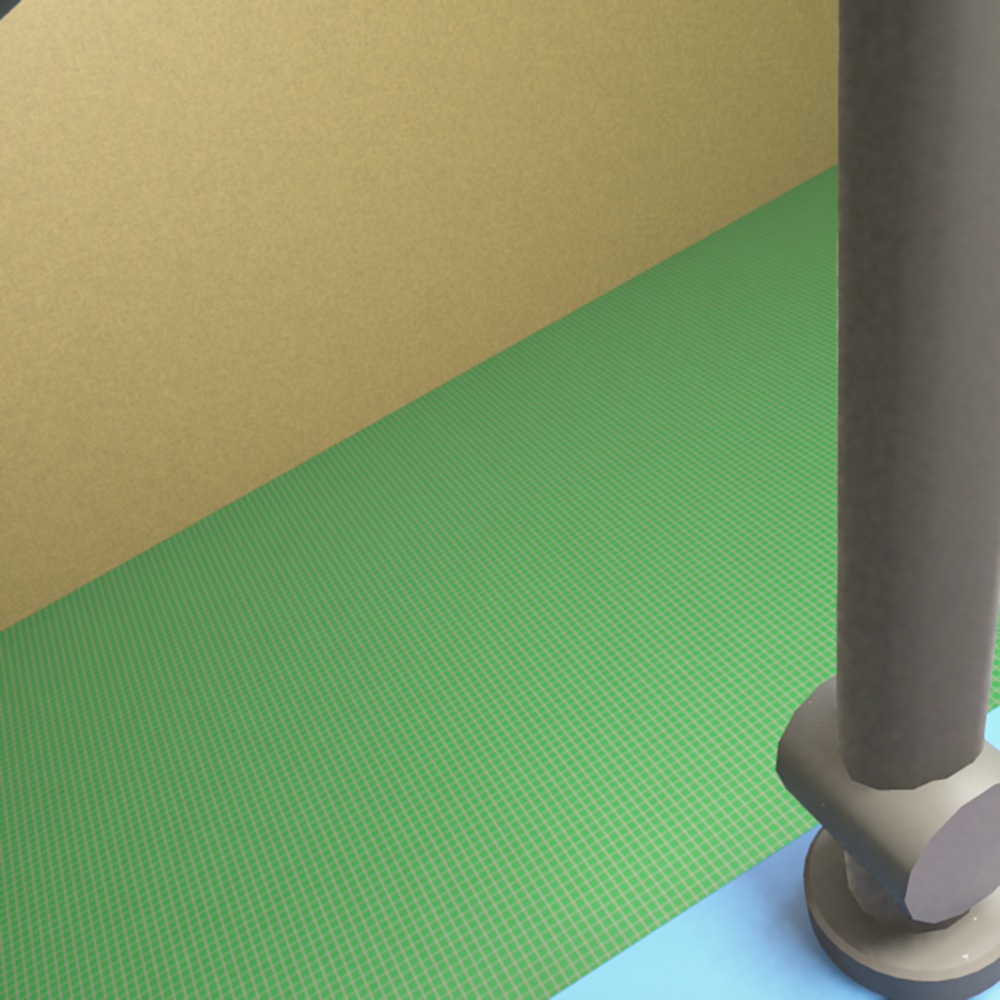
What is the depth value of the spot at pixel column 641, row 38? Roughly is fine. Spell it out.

Three hundred two centimetres

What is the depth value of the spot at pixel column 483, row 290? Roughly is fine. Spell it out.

Three hundred eight centimetres

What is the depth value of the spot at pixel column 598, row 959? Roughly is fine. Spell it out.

One hundred sixty-four centimetres

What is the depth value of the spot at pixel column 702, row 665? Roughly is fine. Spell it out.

Two hundred four centimetres

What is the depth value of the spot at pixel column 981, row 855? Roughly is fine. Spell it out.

Fifty-eight centimetres

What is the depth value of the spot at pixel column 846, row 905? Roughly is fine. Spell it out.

Sixty-six centimetres

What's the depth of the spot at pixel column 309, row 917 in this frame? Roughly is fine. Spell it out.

One hundred eighty-three centimetres

